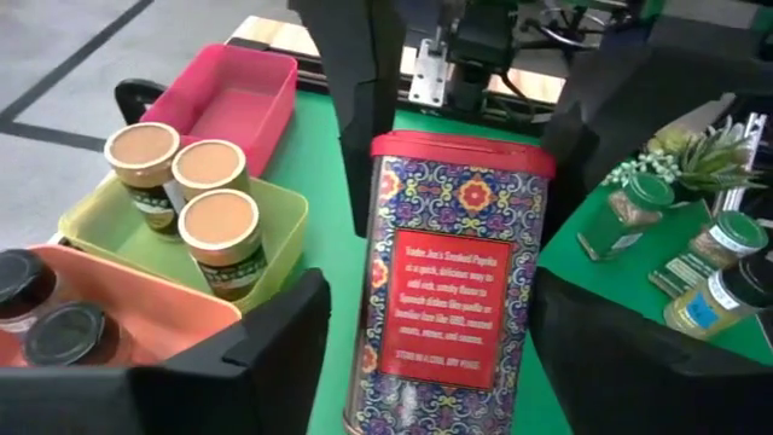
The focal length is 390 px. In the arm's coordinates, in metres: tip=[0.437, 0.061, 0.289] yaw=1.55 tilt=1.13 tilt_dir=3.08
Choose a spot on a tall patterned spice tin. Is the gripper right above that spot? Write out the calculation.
Tall patterned spice tin: at (449, 291)
Spot straight below the gripper: (426, 289)
Offset right in the picture: about 0.004 m
Offset up in the picture: about -0.009 m
Picture right, in the arm's axes = (cos(yaw), sin(yaw)) = (cos(1.55), sin(1.55)) = (0.021, 1.000)
Picture up, in the arm's axes = (-sin(yaw), cos(yaw)) = (-1.000, 0.021)
Move = offset right * picture right + offset up * picture up = 0.004 * (0.021, 1.000) + (-0.009) * (-1.000, 0.021) = (0.009, 0.004) m
New position = tip + move = (0.437, 0.061) + (0.009, 0.004) = (0.446, 0.065) m
Length of the move = sqrt(0.009^2 + 0.004^2) = 0.010 m
Lined up (within 0.02 m)? 0.010 < 0.02, so yes
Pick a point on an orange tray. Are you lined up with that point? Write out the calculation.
Orange tray: at (145, 320)
Spot straight below the gripper: (426, 289)
Offset right in the picture: about -0.207 m
Offset up in the picture: about 0.115 m (measured parallel to the ground, though from here the point appears below the landing spot)
Picture right, in the arm's axes = (cos(yaw), sin(yaw)) = (cos(1.55), sin(1.55)) = (0.021, 1.000)
Picture up, in the arm's axes = (-sin(yaw), cos(yaw)) = (-1.000, 0.021)
Move = offset right * picture right + offset up * picture up = -0.207 * (0.021, 1.000) + 0.115 * (-1.000, 0.021) = (-0.119, -0.205) m
New position = tip + move = (0.437, 0.061) + (-0.119, -0.205) = (0.318, -0.144) m
Length of the move = sqrt((-0.119)^2 + (-0.205)^2) = 0.237 m
Lined up (within 0.02 m)? 0.237 >= 0.02, so no
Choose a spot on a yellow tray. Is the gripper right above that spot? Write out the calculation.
Yellow tray: at (284, 216)
Spot straight below the gripper: (426, 289)
Offset right in the picture: about -0.103 m
Offset up in the picture: about 0.226 m
Picture right, in the arm's axes = (cos(yaw), sin(yaw)) = (cos(1.55), sin(1.55)) = (0.021, 1.000)
Picture up, in the arm's axes = (-sin(yaw), cos(yaw)) = (-1.000, 0.021)
Move = offset right * picture right + offset up * picture up = -0.103 * (0.021, 1.000) + 0.226 * (-1.000, 0.021) = (-0.228, -0.098) m
New position = tip + move = (0.437, 0.061) + (-0.228, -0.098) = (0.209, -0.037) m
Length of the move = sqrt((-0.228)^2 + (-0.098)^2) = 0.248 m
Lined up (within 0.02 m)? 0.248 >= 0.02, so no
